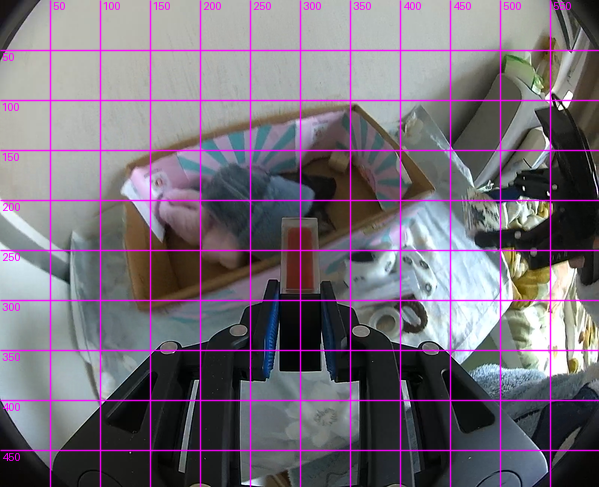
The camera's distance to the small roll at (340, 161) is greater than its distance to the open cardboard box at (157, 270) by 10.7 cm.
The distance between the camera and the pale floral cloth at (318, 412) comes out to 21.0 cm.
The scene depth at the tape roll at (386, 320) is 25.5 cm.
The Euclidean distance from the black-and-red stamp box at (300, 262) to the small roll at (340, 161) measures 24.9 cm.
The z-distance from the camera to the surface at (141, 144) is 19.4 cm.
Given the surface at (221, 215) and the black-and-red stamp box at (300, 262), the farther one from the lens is the surface at (221, 215).
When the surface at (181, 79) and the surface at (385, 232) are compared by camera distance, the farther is the surface at (385, 232).
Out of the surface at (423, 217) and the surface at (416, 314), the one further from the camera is the surface at (423, 217).
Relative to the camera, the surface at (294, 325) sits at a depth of 10.3 cm.
